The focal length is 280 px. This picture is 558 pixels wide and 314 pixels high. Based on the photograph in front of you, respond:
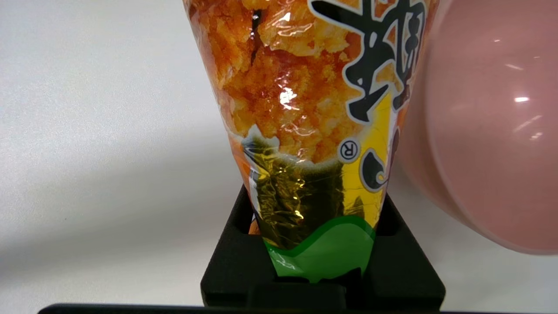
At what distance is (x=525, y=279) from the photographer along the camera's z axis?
0.317 meters

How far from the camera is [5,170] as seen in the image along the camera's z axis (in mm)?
168

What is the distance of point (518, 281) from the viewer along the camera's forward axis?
0.314 m

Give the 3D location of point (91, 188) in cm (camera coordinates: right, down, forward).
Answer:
(-12.0, 2.0, 17.9)

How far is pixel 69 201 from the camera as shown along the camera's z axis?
17.6 centimetres

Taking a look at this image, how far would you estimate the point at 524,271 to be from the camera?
31.6cm

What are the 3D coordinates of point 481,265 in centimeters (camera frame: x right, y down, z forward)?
(21.8, 11.7, 30.2)

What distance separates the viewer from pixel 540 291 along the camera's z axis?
321 millimetres

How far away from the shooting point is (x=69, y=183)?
0.176 m

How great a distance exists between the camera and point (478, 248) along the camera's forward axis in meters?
0.300

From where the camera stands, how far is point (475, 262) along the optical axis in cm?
29.9

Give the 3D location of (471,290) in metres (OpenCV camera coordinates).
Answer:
(0.205, 0.142, 0.298)
